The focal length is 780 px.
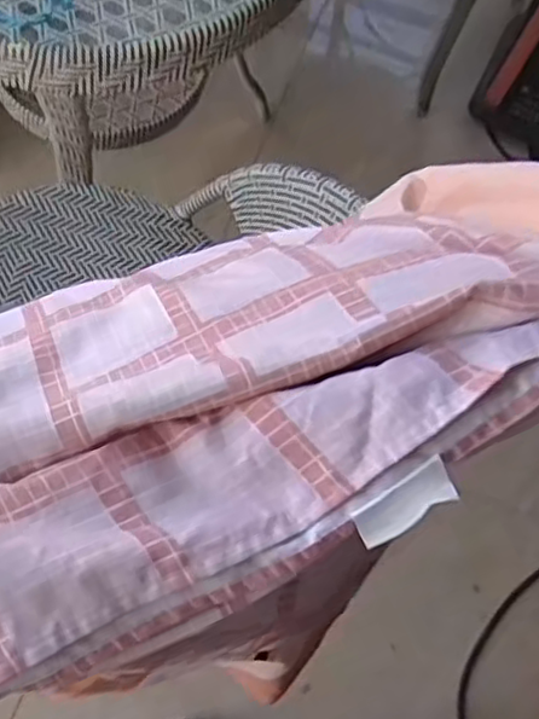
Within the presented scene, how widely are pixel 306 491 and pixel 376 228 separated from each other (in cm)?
20.7

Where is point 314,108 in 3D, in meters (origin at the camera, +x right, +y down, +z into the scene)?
(0.078, -0.460, 1.499)

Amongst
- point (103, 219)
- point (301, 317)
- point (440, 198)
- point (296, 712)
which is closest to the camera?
point (301, 317)

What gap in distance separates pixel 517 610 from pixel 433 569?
0.460ft

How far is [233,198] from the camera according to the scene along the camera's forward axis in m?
0.890

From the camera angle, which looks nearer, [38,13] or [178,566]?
[178,566]

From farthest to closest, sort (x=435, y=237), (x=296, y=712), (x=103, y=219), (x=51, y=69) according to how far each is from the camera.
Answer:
(x=296, y=712) > (x=103, y=219) > (x=51, y=69) > (x=435, y=237)

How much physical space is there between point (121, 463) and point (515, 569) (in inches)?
40.66

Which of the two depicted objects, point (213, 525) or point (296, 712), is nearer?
point (213, 525)

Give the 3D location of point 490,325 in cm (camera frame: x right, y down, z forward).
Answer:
(10.6, -1.5, 39.5)

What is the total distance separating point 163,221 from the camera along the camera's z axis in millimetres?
964

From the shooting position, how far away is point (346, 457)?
364 millimetres

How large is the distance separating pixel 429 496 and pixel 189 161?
51.33 inches

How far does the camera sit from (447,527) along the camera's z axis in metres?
1.272

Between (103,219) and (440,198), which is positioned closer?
(440,198)

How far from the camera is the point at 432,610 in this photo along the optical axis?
4.008ft

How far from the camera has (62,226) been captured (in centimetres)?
94.2

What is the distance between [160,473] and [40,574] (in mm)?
77

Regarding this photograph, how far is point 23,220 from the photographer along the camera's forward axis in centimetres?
93.5

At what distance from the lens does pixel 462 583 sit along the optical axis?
124.6 cm

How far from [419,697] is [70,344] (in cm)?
94.3

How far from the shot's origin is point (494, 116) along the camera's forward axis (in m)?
1.481

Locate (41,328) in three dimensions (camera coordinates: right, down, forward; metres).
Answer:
(-0.142, -0.019, 0.473)
